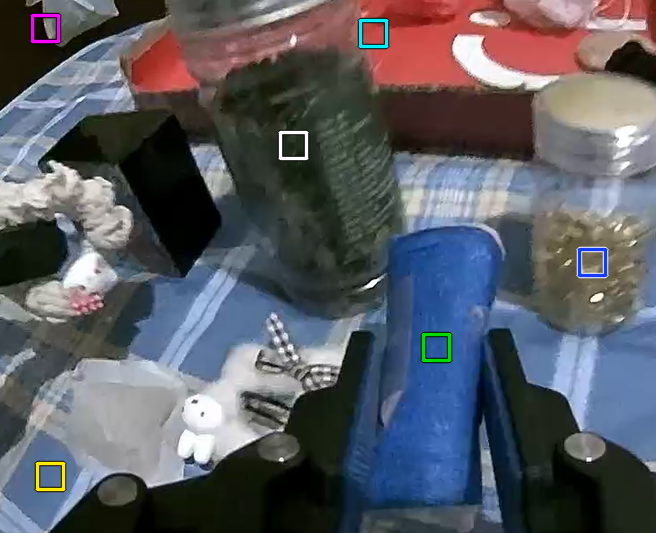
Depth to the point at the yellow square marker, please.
Around 18.3 centimetres
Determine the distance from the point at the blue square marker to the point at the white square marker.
Around 9.7 centimetres
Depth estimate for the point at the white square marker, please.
Around 15.6 centimetres
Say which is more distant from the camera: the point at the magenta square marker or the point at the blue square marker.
The point at the magenta square marker
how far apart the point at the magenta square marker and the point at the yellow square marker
Around 142.9 centimetres
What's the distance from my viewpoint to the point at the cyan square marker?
Around 38.7 centimetres
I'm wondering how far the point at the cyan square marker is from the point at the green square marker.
Around 33.6 centimetres
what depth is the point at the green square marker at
Around 11.4 centimetres
